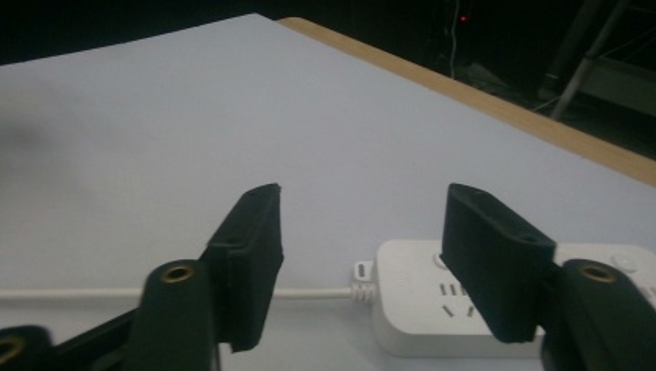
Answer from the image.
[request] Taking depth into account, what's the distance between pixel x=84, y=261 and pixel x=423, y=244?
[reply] 24.1 centimeters
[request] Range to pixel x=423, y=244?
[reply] 23.5 centimeters
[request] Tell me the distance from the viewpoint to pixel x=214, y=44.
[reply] 54.8 centimeters
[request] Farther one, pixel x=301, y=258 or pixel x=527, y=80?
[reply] Pixel x=527, y=80
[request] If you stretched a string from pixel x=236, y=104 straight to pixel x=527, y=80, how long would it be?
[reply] 152.1 centimeters
